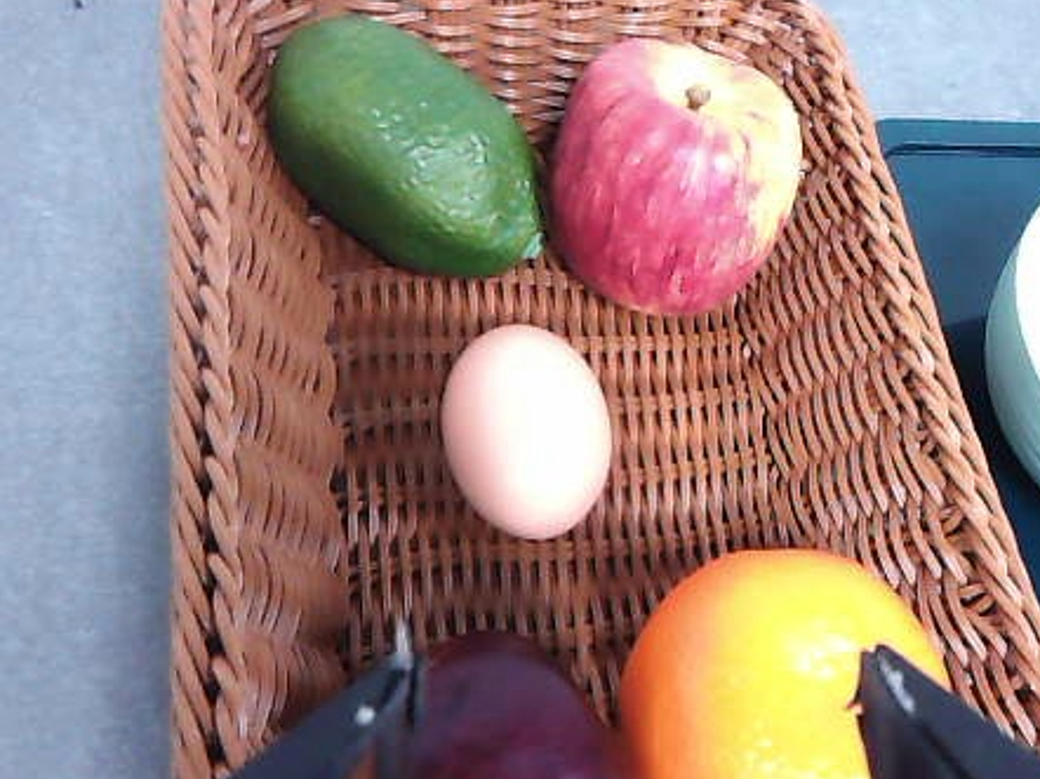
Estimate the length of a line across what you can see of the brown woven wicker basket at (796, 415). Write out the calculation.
Physical size: about 19.7 cm
Opposite edges: (172, 362), (944, 350)
Size in pixels = sqrt((944 - 172)^2 + (362 - 350)^2) = 772 px
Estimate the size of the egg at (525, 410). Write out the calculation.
Physical size: about 5.7 cm
Opposite edges: (525, 325), (525, 537)
Size in pixels = 537 - 325 = 212 px
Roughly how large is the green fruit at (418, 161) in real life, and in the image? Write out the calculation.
Physical size: about 8.5 cm
Opposite edges: (280, 53), (534, 251)
Size in pixels = sqrt((534 - 280)^2 + (251 - 53)^2) = 322 px
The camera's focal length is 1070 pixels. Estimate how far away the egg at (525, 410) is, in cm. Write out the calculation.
Distance from the camera = focal length * physical size / size in pixels = 1070 * 5.7 / 212 = 28.8 cm
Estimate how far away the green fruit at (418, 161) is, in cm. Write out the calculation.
Distance from the camera = focal length * physical size / size in pixels = 1070 * 8.5 / 322 = 28.2 cm
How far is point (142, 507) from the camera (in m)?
0.284
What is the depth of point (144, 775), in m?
0.257
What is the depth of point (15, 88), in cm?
32.8
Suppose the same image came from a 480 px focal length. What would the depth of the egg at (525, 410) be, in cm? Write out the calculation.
Distance from the camera = focal length * physical size / size in pixels = 480 * 5.7 / 212 = 12.9 cm
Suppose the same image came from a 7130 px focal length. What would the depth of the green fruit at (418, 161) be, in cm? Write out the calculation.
Distance from the camera = focal length * physical size / size in pixels = 7130 * 8.5 / 322 = 188.2 cm
